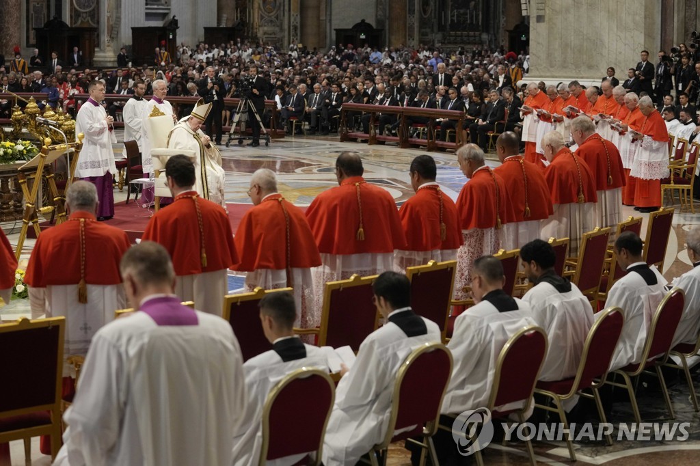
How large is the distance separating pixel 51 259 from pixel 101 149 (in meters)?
6.40

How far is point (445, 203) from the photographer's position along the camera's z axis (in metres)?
7.26

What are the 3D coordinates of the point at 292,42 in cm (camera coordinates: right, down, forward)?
(-218, -720, 3747)

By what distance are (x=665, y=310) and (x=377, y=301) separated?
205cm

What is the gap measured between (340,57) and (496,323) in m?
30.3

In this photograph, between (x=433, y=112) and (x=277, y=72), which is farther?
(x=277, y=72)

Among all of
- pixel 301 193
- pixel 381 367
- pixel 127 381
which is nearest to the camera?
pixel 127 381

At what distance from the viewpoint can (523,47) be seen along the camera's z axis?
3850cm

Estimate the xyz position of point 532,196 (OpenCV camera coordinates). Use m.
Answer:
(1.53, -0.31, 8.29)

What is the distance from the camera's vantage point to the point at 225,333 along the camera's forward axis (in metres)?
3.55

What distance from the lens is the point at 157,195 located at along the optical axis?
10.7 meters

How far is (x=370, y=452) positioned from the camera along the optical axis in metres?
4.50

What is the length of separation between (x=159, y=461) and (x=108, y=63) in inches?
1186

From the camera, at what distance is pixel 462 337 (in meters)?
5.00

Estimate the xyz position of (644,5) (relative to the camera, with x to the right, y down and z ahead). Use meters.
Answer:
(5.41, -4.18, 18.20)

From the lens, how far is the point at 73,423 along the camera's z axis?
335cm

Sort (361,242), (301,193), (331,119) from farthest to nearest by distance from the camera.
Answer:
(331,119) → (301,193) → (361,242)

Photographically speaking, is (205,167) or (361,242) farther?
(205,167)

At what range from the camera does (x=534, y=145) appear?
1579 centimetres

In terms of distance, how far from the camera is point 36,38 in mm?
32062

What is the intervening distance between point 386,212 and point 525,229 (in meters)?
1.82

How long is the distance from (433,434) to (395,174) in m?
11.3
